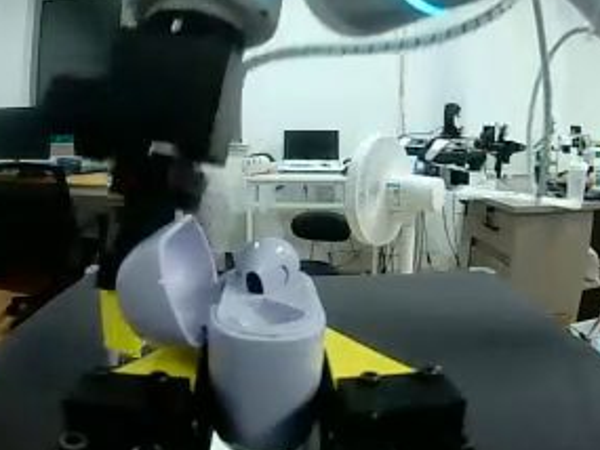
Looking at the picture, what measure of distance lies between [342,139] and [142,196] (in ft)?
9.01

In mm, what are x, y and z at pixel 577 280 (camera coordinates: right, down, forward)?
(1060, 246, 1448)

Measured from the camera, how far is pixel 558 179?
1.79 meters

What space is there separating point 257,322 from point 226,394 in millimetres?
19

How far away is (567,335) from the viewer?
465mm

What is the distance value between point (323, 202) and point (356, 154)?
131.8 cm

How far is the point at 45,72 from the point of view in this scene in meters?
2.87

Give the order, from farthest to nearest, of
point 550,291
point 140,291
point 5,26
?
point 5,26
point 550,291
point 140,291

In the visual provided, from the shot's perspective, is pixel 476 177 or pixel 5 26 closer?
pixel 476 177

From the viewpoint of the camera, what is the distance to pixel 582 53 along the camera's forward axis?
2567 millimetres

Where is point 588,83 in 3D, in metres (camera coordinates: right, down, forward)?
(2.128, -0.938, 2.607)

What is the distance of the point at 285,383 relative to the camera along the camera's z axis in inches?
3.56

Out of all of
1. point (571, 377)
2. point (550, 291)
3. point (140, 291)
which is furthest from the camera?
point (550, 291)

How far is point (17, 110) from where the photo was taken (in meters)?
2.35

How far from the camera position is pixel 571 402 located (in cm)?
33.2

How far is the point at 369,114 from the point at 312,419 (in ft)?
9.49

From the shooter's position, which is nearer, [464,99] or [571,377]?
[571,377]

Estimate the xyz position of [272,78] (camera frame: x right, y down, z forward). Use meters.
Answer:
(-0.174, -0.963, 2.810)

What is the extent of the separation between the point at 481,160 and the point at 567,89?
5.216 ft

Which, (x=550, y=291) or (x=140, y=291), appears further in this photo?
(x=550, y=291)

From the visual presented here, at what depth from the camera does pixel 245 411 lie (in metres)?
0.09

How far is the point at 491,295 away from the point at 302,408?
0.60m

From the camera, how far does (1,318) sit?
1.95 metres
